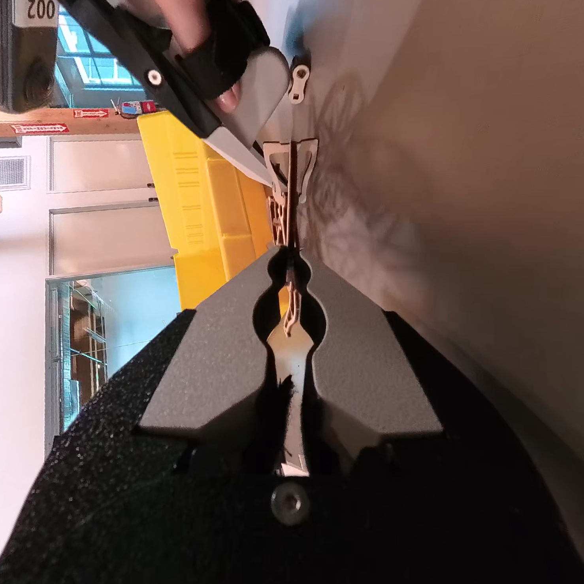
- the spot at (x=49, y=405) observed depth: 333.1 centimetres
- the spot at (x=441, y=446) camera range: 6.3 centimetres
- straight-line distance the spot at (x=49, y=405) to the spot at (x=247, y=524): 430.1 centimetres
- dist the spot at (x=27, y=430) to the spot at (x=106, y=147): 371.3 centimetres
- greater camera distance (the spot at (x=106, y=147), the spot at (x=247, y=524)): the spot at (x=106, y=147)
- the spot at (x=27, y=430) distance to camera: 320.1 centimetres
